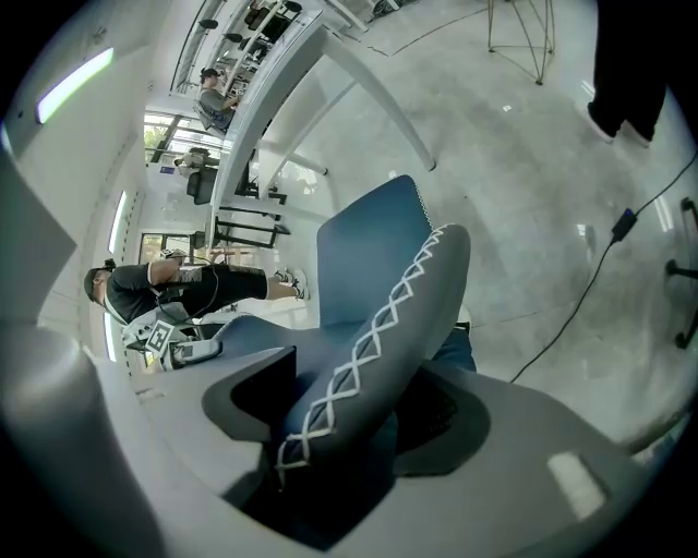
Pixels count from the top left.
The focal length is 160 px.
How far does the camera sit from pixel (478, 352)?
About 0.607 meters.
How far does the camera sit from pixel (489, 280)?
About 0.585 meters.
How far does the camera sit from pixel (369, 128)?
About 0.909 meters.
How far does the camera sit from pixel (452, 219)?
About 0.672 meters.
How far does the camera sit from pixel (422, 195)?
About 0.750 meters.
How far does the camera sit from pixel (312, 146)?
About 1.327 meters.
